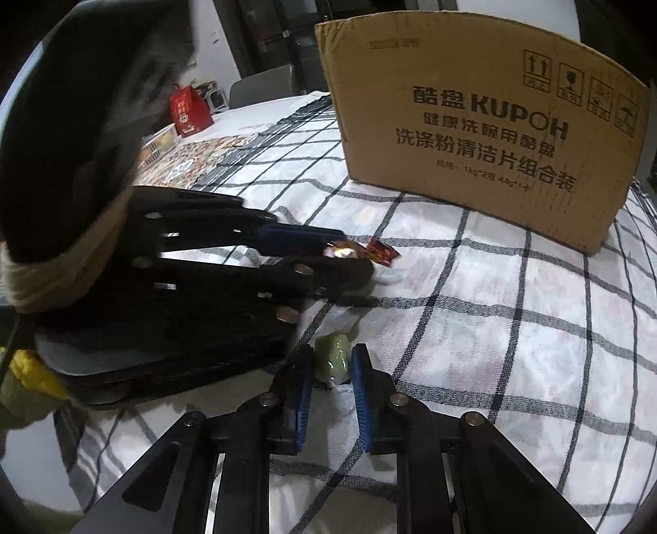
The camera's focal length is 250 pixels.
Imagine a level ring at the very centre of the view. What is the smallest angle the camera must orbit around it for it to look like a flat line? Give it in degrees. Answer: 48 degrees.
